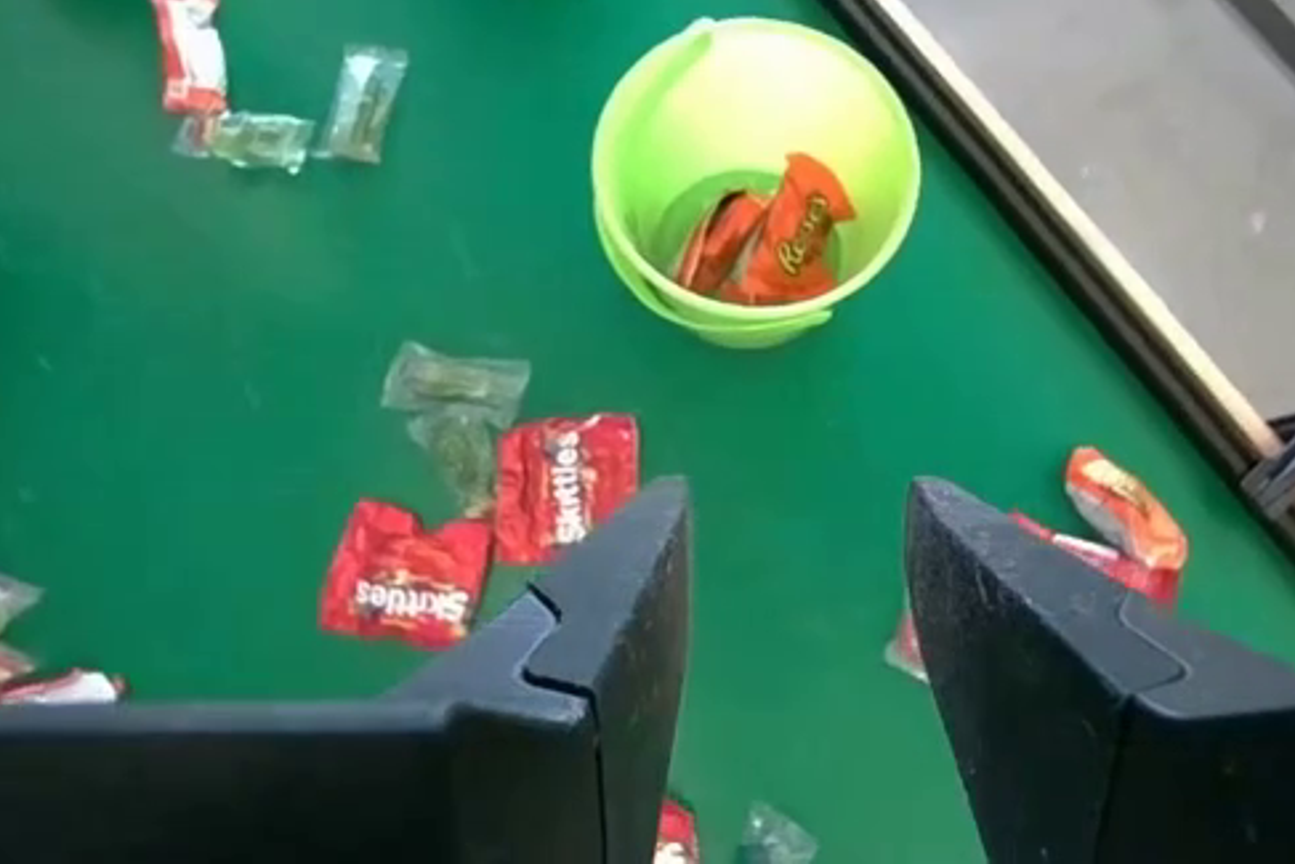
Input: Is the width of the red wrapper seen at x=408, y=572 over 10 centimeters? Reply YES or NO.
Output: NO
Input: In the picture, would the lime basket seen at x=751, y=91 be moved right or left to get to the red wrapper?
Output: left
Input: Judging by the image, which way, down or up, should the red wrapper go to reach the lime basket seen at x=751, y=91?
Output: up
